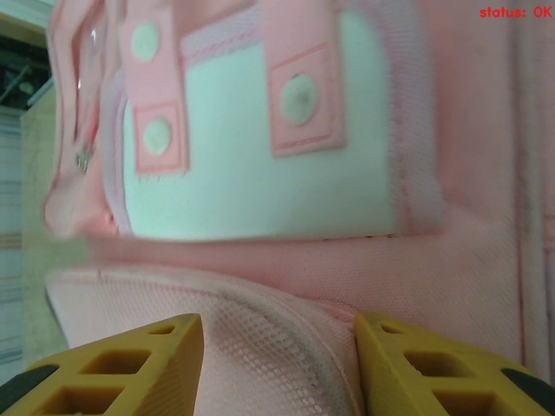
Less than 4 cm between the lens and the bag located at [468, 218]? No
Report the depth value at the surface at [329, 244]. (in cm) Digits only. 10.9
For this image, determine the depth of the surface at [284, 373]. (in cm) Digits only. 8.5
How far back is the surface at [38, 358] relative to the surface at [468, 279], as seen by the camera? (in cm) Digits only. 48.3
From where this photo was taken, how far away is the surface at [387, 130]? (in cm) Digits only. 9.3
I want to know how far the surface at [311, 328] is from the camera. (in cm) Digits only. 8.4
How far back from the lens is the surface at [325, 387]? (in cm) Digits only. 7.9
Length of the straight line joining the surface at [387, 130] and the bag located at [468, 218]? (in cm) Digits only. 3.1
